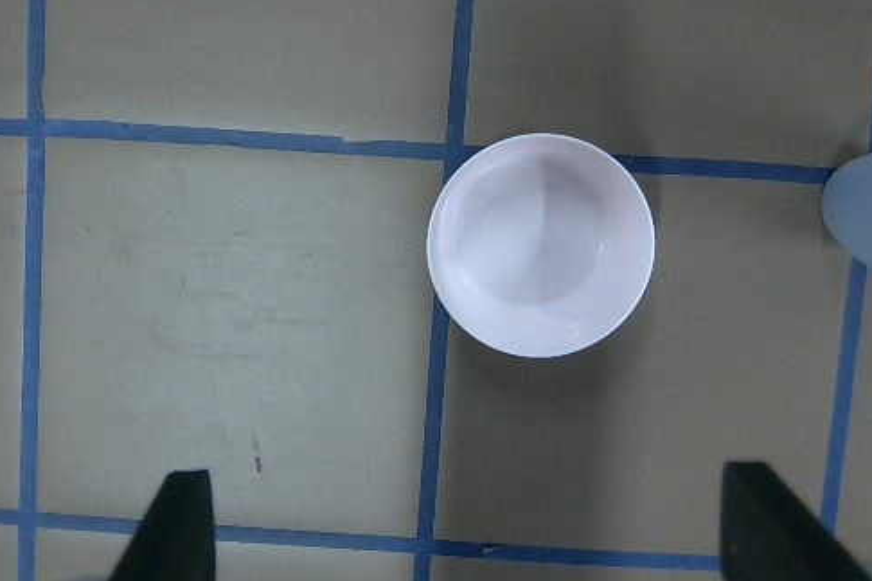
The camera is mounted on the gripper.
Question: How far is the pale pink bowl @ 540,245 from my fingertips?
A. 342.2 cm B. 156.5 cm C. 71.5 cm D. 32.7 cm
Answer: D

